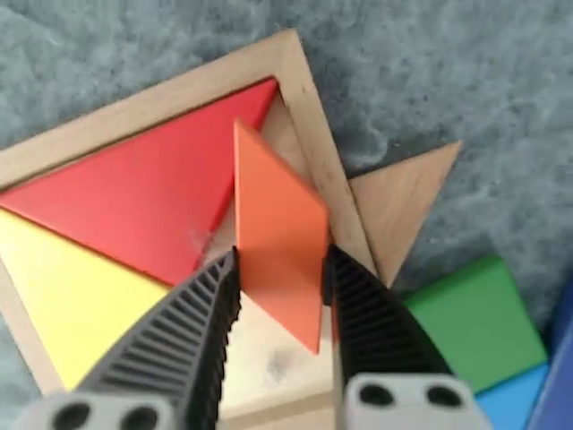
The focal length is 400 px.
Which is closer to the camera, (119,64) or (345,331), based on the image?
(345,331)

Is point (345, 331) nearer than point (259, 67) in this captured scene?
Yes

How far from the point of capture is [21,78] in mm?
130

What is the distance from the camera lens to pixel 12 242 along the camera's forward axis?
0.424ft

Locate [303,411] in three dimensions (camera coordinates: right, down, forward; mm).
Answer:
(6, 67, 140)

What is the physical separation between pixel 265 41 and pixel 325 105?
25mm

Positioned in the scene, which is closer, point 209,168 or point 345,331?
point 345,331

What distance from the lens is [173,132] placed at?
12.0 centimetres

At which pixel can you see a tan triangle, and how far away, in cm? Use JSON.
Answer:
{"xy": [398, 202], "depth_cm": 11.9}

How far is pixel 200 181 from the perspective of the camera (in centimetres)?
12.2

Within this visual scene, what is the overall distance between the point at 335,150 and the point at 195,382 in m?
0.07

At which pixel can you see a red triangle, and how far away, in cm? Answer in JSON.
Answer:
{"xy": [135, 202], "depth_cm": 12.5}

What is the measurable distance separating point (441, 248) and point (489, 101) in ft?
0.15

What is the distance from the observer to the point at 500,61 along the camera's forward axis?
118 mm

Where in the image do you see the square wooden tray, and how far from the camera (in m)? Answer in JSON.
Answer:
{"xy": [309, 90], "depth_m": 0.117}

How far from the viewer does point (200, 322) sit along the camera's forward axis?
9.5 centimetres

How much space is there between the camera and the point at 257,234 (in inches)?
4.59

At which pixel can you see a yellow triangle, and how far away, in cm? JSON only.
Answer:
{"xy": [63, 296], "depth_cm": 13.1}

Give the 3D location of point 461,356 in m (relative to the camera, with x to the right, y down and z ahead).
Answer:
(0.053, 0.042, 0.123)

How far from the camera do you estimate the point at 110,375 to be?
8.0cm
